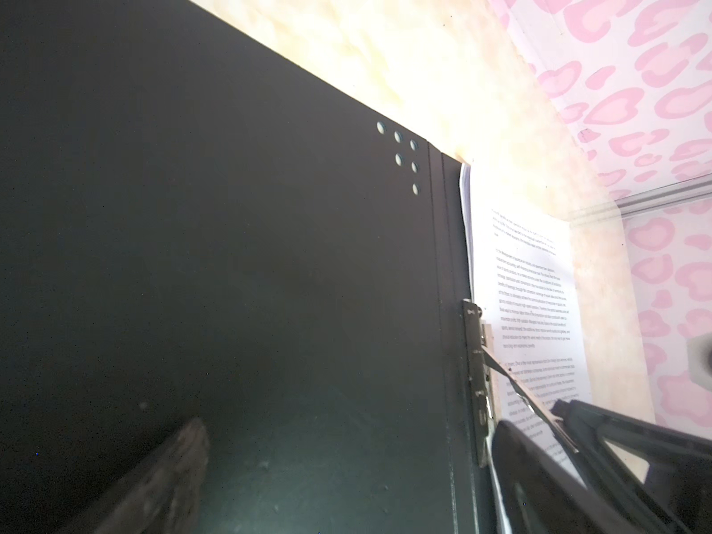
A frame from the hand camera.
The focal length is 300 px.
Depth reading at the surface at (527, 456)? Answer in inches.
3.1
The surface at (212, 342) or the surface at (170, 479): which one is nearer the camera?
surface at (170, 479)
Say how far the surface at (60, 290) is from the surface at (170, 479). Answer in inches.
2.3
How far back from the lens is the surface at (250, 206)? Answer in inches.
4.8
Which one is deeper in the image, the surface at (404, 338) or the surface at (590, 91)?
surface at (590, 91)
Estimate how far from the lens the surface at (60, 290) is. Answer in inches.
3.2
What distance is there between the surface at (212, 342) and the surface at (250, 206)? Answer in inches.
2.0
